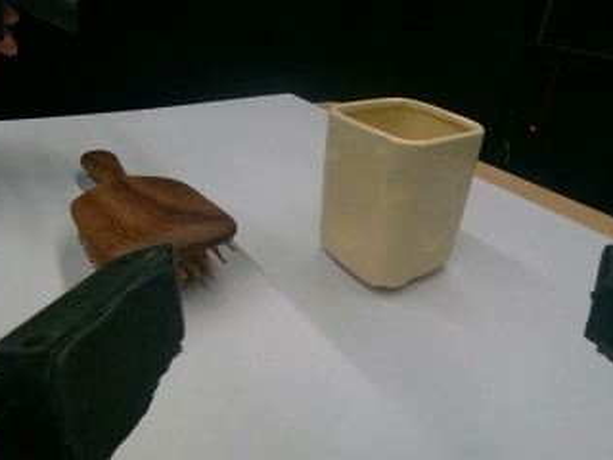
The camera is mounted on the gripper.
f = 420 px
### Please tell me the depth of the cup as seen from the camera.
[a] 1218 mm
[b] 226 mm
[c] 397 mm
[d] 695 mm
b

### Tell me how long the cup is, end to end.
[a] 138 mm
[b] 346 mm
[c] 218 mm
a

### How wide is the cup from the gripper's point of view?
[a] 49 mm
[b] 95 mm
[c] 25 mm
b

